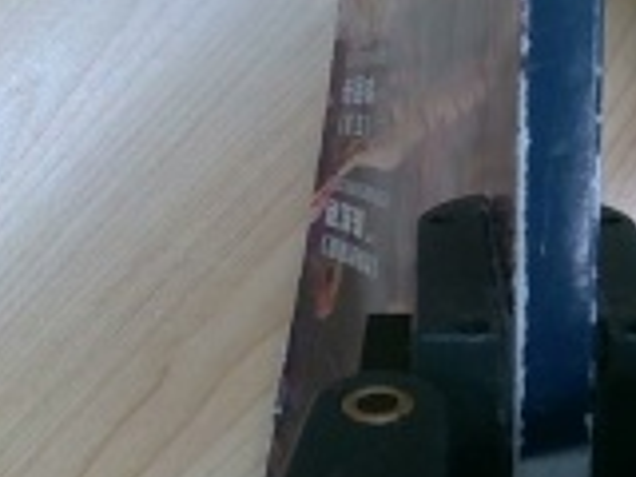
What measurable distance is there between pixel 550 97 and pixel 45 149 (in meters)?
0.24

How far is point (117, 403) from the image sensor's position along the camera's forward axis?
28.7 centimetres

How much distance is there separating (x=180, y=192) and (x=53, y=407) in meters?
0.08

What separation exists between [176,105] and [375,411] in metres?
0.23

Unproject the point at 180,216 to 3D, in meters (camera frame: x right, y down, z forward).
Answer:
(-0.043, -0.007, 0.288)

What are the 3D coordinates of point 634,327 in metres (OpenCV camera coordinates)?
(0.030, 0.009, 0.079)

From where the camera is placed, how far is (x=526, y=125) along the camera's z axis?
0.07m

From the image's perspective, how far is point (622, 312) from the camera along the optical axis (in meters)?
0.08

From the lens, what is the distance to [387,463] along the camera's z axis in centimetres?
6.7

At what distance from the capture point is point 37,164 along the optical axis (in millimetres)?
288

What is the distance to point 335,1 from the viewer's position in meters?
0.29

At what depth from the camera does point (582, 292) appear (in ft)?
0.24

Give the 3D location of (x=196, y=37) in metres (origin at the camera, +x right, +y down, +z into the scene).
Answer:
(-0.039, -0.066, 0.289)

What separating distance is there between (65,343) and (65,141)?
6.5 centimetres

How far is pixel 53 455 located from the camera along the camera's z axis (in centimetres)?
28.6

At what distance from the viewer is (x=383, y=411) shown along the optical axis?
75 mm
